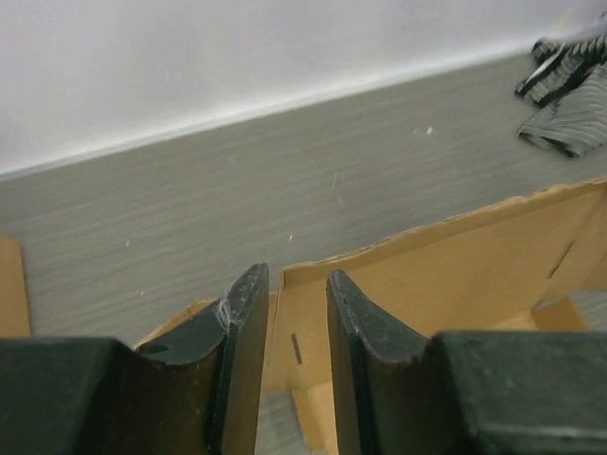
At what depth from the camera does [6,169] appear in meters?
0.554

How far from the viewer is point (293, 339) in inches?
12.22

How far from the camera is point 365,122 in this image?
57.8 cm

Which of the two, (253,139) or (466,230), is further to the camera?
(253,139)

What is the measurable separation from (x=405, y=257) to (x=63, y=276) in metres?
0.407

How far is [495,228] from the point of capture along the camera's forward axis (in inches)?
11.16

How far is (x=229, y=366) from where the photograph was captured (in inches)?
2.78

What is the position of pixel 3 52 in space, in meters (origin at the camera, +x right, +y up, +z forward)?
(-0.338, 0.197, 0.437)

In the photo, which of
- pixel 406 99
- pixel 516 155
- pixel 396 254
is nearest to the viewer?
pixel 396 254

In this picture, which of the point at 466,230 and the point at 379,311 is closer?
the point at 379,311

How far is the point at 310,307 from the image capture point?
280 mm

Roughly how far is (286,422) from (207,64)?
446 mm

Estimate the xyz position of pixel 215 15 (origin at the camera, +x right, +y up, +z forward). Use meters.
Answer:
(-0.107, 0.257, 0.474)

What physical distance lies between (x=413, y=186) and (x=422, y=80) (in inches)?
8.23

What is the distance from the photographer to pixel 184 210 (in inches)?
20.04

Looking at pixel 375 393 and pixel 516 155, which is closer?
pixel 375 393

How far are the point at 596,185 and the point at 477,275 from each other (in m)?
0.107

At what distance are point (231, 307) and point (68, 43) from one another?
1.606ft

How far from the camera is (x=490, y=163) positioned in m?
0.537

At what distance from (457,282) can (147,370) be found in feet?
1.055

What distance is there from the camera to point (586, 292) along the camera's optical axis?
17.47 inches

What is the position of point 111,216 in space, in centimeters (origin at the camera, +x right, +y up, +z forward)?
(-24.8, 1.4, 50.6)

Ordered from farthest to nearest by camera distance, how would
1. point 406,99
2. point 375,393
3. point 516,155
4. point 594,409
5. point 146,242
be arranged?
1. point 406,99
2. point 516,155
3. point 146,242
4. point 375,393
5. point 594,409
